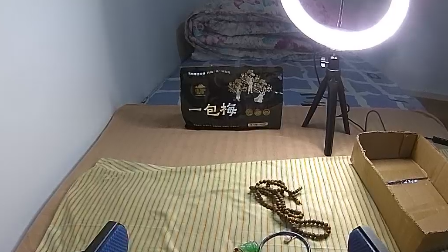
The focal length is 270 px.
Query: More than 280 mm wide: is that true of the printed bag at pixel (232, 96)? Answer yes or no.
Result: No
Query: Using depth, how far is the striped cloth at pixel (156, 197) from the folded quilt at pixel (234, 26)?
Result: About 1016 mm
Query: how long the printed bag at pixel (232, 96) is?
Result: About 239 mm
